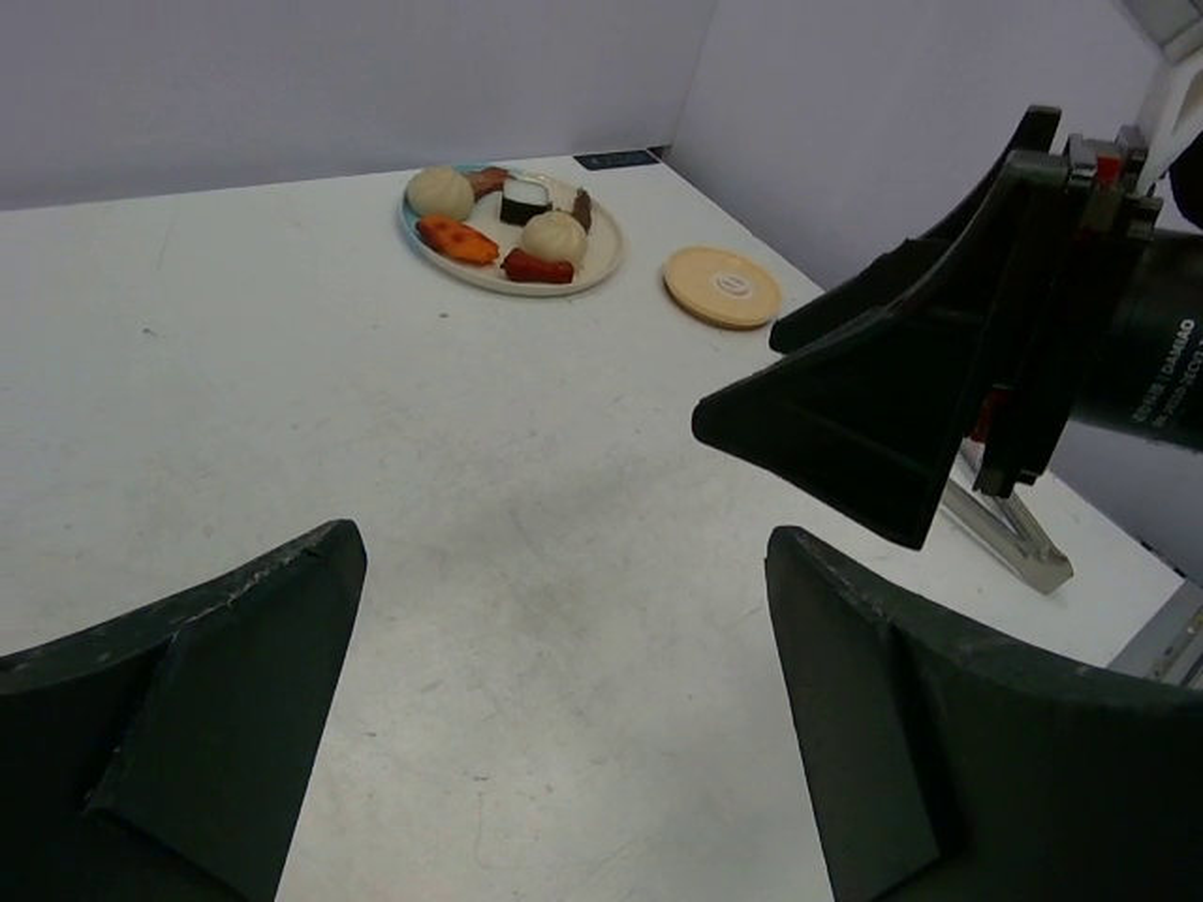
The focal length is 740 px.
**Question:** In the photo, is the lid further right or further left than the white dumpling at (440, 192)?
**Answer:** right

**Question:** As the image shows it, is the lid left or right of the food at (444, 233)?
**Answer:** right

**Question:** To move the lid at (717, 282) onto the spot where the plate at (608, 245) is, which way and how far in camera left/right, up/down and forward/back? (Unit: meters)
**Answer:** 0.103 left, 0.039 up, 0.012 forward

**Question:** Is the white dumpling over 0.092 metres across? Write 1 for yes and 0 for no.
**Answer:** 0

